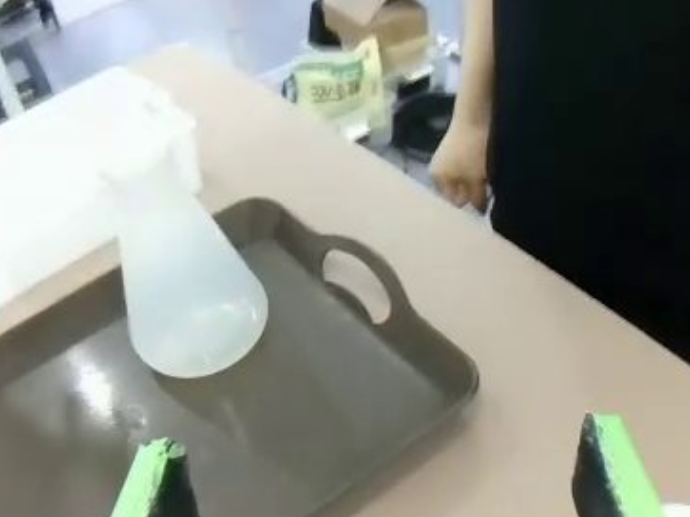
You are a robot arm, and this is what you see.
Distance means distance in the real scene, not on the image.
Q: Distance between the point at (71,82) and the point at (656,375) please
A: Roughly 3296 mm
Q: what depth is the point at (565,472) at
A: Roughly 381 mm
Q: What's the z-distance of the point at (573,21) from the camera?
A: Roughly 441 mm
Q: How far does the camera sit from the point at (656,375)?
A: Roughly 423 mm
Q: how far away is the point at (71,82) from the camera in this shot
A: Roughly 3163 mm
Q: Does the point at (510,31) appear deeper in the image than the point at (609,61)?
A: Yes
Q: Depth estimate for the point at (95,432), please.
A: Roughly 449 mm
